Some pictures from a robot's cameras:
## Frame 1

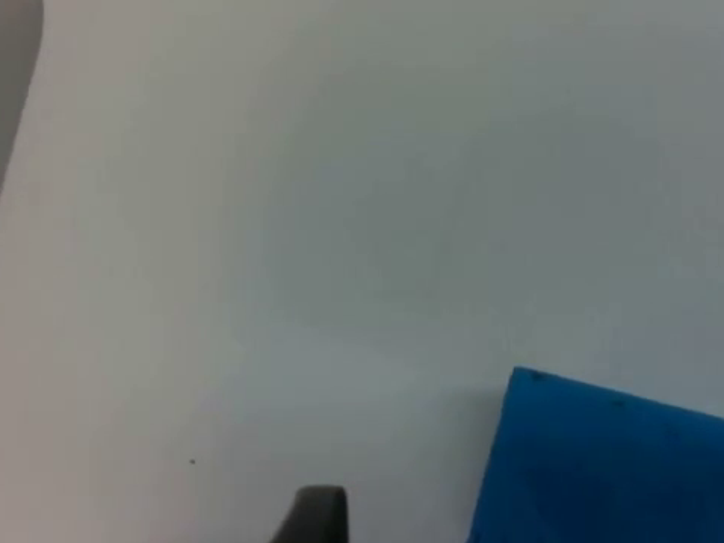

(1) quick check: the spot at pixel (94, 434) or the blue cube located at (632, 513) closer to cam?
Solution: the blue cube located at (632, 513)
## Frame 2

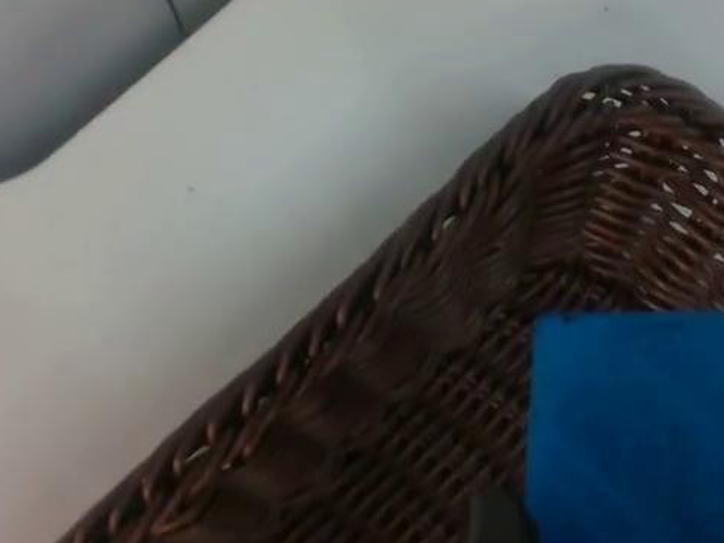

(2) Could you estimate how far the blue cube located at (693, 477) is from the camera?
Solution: about 11.0 centimetres
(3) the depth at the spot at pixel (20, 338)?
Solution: about 32.5 centimetres
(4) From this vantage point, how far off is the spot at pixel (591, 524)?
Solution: about 11.3 centimetres
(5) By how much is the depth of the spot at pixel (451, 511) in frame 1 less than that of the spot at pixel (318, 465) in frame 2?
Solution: 7.9 centimetres
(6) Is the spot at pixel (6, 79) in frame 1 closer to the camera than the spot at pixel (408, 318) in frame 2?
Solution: no
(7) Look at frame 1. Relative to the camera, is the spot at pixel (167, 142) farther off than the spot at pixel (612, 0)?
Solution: yes
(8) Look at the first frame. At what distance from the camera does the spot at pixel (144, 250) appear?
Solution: about 26.7 centimetres
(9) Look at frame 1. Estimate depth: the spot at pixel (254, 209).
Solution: about 25.5 centimetres
